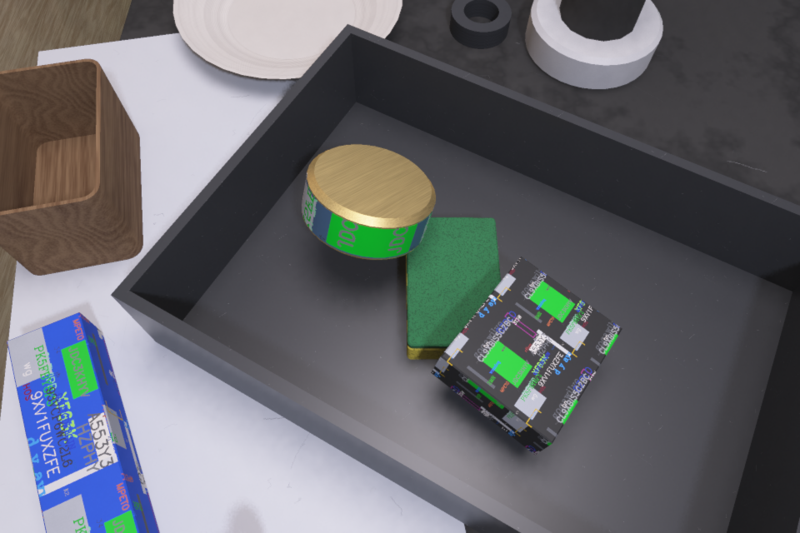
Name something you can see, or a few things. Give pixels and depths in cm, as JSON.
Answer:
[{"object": "box", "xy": [527, 355], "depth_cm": 34.8}, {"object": "bin", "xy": [66, 169], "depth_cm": 47.5}]

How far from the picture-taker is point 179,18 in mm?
529

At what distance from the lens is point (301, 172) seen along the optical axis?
1.562 ft

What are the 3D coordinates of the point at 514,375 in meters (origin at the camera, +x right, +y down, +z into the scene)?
(0.065, 0.062, 0.340)

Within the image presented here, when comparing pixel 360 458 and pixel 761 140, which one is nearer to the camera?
pixel 360 458

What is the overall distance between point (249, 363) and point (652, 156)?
0.288 meters

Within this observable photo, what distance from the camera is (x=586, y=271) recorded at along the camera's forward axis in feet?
1.433

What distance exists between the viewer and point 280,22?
556 millimetres

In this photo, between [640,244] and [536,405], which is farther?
[640,244]

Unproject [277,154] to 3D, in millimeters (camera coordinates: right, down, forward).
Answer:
(-88, -80, 431)

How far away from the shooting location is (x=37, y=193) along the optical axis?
0.464 metres

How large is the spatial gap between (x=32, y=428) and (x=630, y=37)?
1.715ft

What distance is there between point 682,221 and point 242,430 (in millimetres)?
336

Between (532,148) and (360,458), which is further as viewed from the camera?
(532,148)

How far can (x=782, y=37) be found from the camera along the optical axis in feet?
1.835

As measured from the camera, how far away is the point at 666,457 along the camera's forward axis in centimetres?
37.5

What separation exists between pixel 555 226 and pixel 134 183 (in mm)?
320

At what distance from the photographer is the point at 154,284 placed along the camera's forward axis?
0.366 meters
